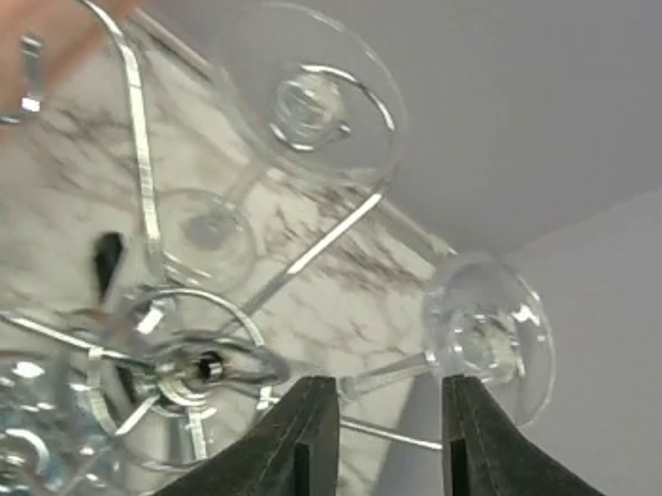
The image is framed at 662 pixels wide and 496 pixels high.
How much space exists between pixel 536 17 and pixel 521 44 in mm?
26

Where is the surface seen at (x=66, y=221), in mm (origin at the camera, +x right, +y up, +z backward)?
(-189, 18, -562)

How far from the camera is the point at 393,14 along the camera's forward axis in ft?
1.82

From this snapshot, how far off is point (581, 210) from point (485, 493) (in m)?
0.60

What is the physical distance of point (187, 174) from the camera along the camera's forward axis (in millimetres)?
627

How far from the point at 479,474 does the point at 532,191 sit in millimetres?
586

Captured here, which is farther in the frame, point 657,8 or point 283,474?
point 657,8

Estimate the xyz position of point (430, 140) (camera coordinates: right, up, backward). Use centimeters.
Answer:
(8.8, 9.3, -64.8)

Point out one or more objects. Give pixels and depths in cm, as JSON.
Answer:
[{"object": "rack", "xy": [172, 378], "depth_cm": 22.8}]

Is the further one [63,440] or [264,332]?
[264,332]

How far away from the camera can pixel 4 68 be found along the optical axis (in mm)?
388

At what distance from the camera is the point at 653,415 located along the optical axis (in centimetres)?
45.3

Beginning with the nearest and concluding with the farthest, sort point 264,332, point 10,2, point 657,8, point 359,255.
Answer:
point 10,2
point 657,8
point 264,332
point 359,255

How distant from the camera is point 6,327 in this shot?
519mm

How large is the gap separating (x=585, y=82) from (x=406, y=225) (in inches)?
10.04

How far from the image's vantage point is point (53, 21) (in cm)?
40.7

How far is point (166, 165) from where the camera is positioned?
619 mm

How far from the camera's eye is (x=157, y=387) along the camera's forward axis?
23.3 centimetres
